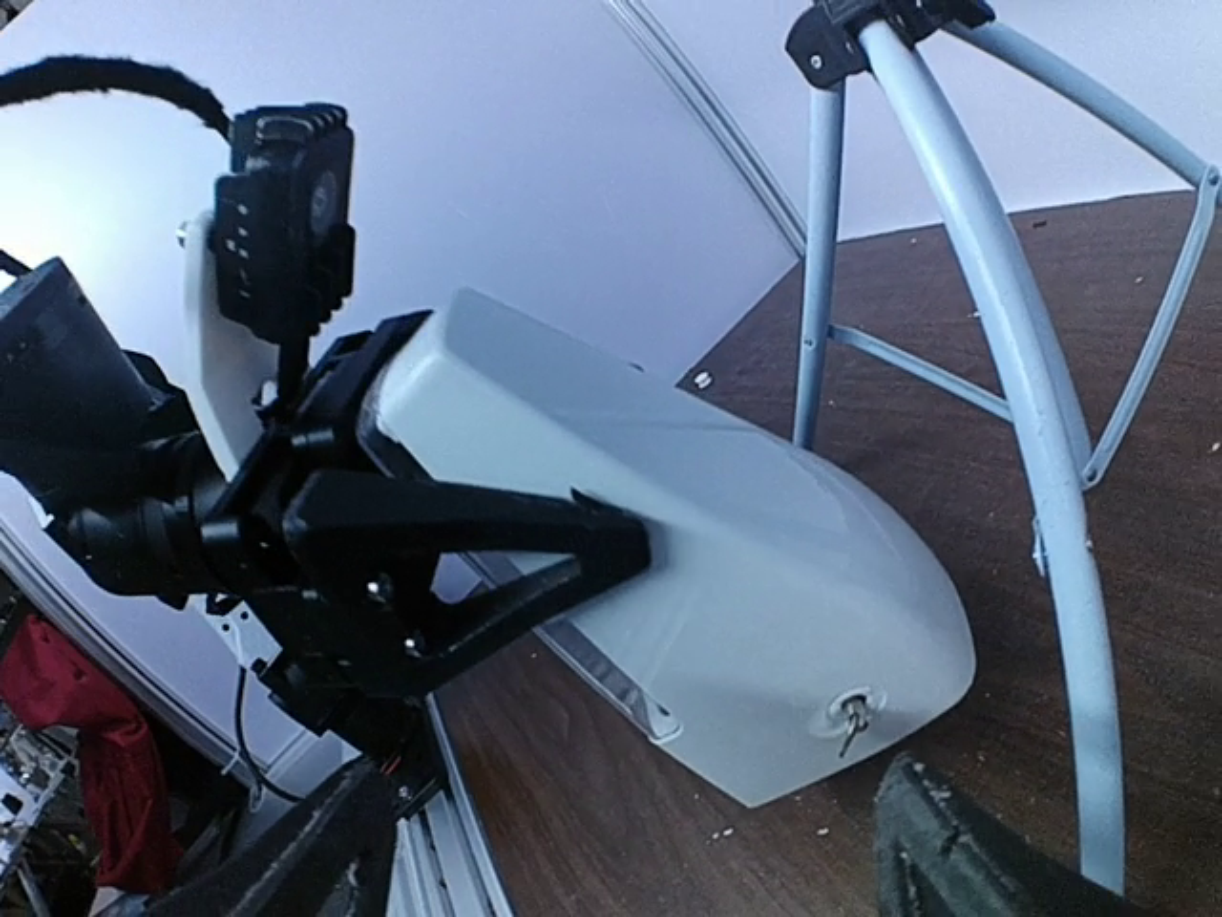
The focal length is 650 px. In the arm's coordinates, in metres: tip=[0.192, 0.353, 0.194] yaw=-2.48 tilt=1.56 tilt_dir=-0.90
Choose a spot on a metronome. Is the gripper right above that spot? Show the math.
Metronome: pixel (764, 575)
Spot straight below the gripper: below the picture
Offset right in the picture ≈ 0.023 m
Offset up in the picture ≈ 0.072 m
Picture right, in the arm's axes = (cos(yaw), sin(yaw)) = (cos(-2.48), sin(-2.48)) = (-0.789, -0.614)
Picture up, in the arm's axes = (-sin(yaw), cos(yaw)) = (0.614, -0.789)
Move = offset right × picture right + offset up × picture up = 0.023 × (-0.789, -0.614) + 0.072 × (0.614, -0.789) = (0.026, -0.071) m
Target = tip + move = (0.192, 0.353) + (0.026, -0.071) = (0.218, 0.282) m
Length of the move = √(0.026² + (-0.071)²) = 0.076 m
Lined up (within 0.02 m)? 0.076 ≥ 0.02, so no
